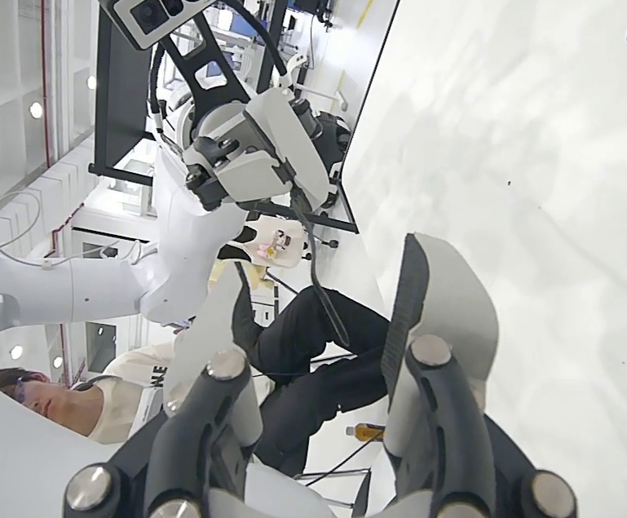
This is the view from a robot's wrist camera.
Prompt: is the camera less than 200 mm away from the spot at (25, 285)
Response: no

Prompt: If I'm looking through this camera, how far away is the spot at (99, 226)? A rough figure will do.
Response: 3967 mm

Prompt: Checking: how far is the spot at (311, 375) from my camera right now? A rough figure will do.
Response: 866 mm

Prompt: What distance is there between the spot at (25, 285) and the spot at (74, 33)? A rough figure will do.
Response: 4621 mm

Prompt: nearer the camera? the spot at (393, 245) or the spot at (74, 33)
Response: the spot at (393, 245)

